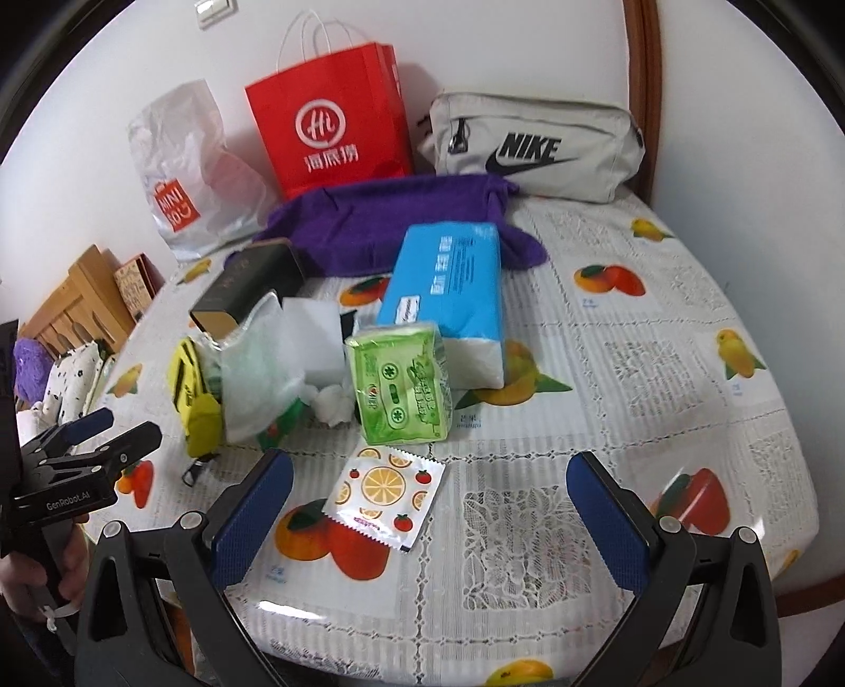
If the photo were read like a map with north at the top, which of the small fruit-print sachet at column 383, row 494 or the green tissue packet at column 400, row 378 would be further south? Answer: The small fruit-print sachet.
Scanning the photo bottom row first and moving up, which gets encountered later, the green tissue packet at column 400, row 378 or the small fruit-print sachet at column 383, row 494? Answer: The green tissue packet.
